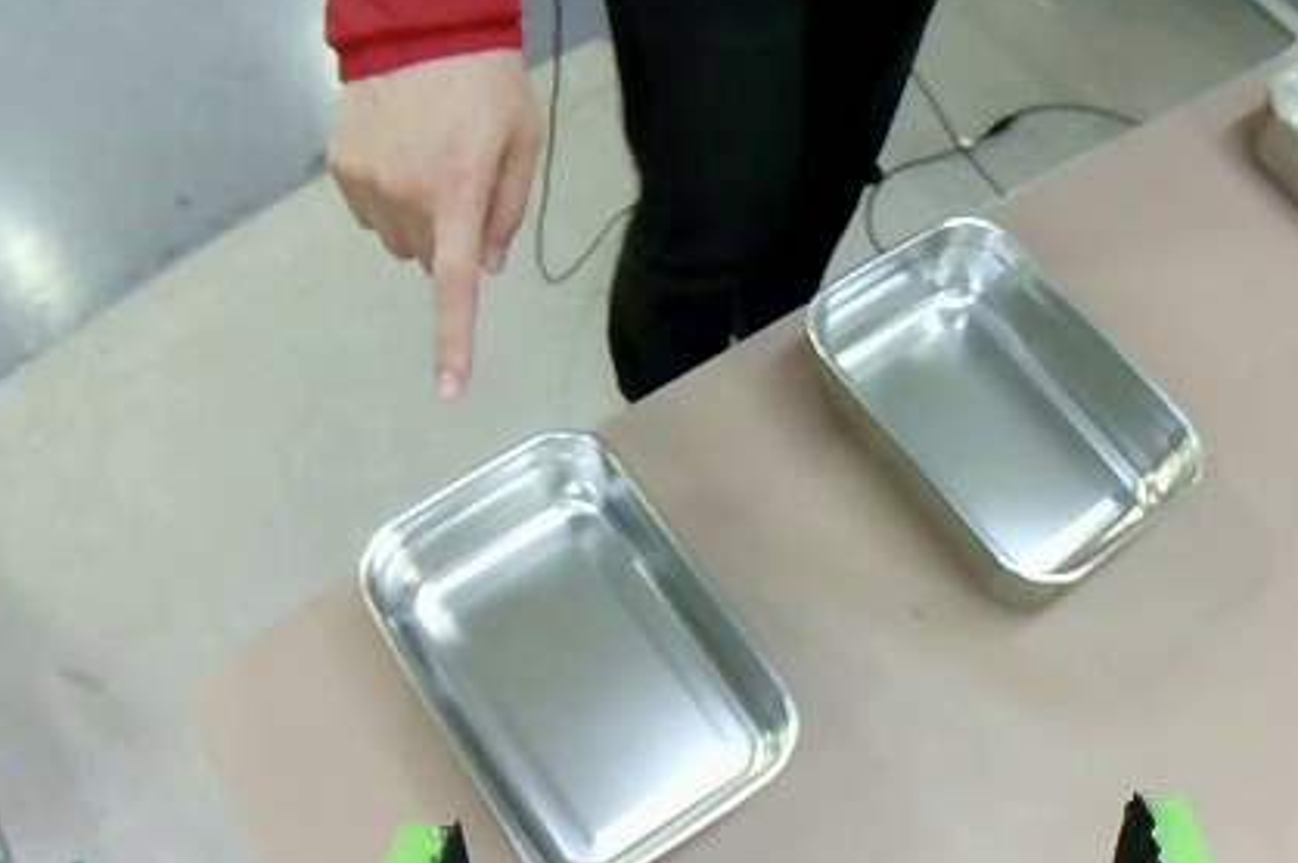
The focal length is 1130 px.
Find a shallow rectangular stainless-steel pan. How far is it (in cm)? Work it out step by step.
Position in the image: (1007, 411)
Edge pixels: (883, 256), (1119, 541)
Apparent span = √((1119 - 883)² + (541 - 256)²) = 370 px
Physical span ≈ 18.5 cm
Depth = focal length × physical span / apparent span = 1130 × 18.5 / 370 = 56.5 cm
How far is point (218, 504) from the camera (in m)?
1.53
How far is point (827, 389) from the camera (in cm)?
55.4
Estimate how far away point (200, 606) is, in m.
1.47
